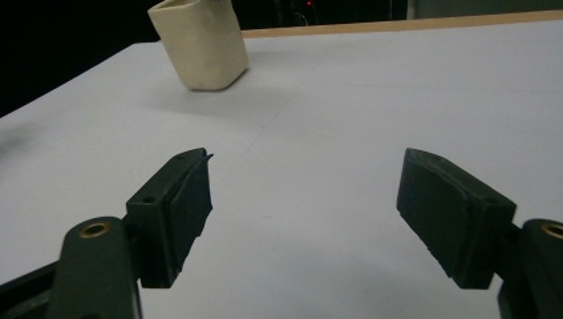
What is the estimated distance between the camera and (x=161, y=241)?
6.9cm

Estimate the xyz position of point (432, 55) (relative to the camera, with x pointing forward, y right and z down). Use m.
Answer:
(0.327, 0.172, -0.119)

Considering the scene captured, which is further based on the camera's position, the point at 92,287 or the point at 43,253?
the point at 43,253

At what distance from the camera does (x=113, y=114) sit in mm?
403

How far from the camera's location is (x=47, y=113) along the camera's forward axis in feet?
1.523

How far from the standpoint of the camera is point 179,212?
0.075 metres

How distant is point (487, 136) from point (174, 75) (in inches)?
16.88

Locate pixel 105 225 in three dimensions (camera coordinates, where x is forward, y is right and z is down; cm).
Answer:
(6.6, -4.0, 1.5)

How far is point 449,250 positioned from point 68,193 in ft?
1.084

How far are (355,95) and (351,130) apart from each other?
0.060 meters

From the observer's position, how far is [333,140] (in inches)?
10.02

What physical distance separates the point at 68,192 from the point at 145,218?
0.285m

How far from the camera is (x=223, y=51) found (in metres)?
0.353

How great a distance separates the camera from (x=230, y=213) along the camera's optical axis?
0.717 feet

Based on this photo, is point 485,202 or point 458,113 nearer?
point 485,202

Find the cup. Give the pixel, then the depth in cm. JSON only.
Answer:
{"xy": [202, 45], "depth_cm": 33.5}

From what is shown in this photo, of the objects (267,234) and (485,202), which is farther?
(267,234)

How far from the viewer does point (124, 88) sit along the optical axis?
47.3 cm
